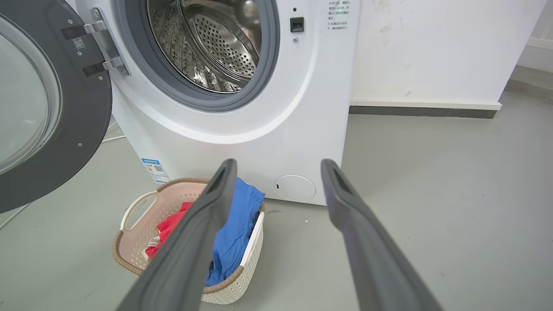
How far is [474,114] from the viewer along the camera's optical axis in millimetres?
896

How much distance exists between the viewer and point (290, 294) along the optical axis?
18.37 inches

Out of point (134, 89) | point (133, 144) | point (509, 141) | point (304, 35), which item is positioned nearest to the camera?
point (304, 35)

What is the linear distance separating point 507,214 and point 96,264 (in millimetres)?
1124

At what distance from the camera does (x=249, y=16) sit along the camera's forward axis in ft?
2.261

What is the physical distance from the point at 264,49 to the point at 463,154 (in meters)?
0.801

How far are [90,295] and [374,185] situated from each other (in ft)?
2.703

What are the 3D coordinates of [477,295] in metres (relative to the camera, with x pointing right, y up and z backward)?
(0.426, -0.300, -0.424)

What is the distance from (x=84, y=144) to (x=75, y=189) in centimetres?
51.9

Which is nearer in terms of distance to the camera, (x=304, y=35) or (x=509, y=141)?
(x=304, y=35)

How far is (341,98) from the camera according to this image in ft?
1.280

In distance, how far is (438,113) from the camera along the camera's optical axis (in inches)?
36.70

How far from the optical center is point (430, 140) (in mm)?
826

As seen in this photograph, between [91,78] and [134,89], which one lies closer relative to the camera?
[91,78]

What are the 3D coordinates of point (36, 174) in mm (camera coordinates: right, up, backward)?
(-477, -41, -404)

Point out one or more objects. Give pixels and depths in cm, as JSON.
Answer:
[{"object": "machine", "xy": [278, 164], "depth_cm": 53.5}, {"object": "white wall", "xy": [432, 52], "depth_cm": 79.3}]

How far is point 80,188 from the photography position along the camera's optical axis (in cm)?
80.9

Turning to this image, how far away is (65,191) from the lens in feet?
2.628
